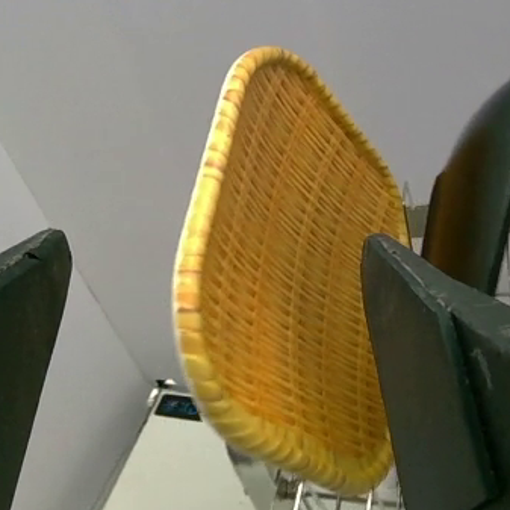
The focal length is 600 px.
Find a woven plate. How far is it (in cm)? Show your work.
Pixel: (294, 188)
Opposite edges: (275, 463), (305, 64)
Size in the image = sqrt((305 - 275)^2 + (463 - 64)^2) = 400 px
Actual size ≈ 19.3 cm
Depth = focal length * actual size / size in the image = 600 * 19.3 / 400 = 28.9 cm
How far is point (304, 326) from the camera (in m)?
0.271
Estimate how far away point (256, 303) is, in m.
0.244
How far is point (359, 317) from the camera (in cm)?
31.7
